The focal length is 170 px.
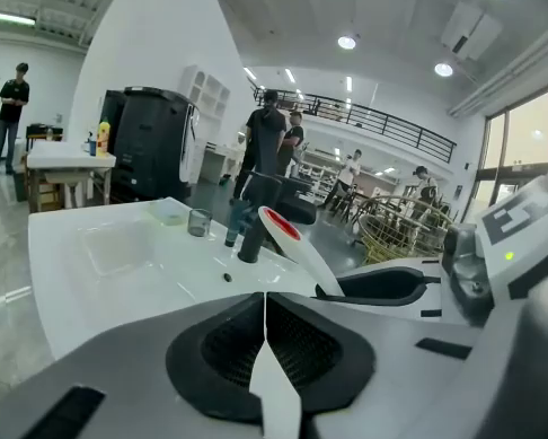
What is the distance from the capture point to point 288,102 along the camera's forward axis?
531.0cm

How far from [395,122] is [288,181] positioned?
19.311 ft

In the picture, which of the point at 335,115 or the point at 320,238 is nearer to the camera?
the point at 320,238

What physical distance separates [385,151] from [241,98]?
177.55 inches

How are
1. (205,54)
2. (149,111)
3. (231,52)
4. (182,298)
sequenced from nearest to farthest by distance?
(182,298) → (149,111) → (205,54) → (231,52)

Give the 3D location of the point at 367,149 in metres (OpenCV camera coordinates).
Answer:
(2.990, -2.191, 4.848)

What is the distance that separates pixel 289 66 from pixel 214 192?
18.396ft

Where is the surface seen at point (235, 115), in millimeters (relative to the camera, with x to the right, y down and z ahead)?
(-837, -2279, 3304)

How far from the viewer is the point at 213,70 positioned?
2351 millimetres

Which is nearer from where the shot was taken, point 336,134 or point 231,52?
point 231,52

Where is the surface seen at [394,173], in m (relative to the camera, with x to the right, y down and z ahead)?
(3.922, -1.453, 4.839)

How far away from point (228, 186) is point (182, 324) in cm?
341.8

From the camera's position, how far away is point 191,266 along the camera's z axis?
1.157ft

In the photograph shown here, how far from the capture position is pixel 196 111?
4.661ft

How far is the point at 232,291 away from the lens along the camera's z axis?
0.330m

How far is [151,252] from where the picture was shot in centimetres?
37.0

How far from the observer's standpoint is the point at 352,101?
4.797 metres

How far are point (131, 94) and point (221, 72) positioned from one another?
2.370 m

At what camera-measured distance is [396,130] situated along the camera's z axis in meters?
4.496

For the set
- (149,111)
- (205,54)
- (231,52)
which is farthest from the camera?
(231,52)

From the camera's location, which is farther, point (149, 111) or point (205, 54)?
point (205, 54)

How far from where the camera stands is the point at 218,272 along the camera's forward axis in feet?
1.102

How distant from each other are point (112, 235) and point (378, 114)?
6.714 meters
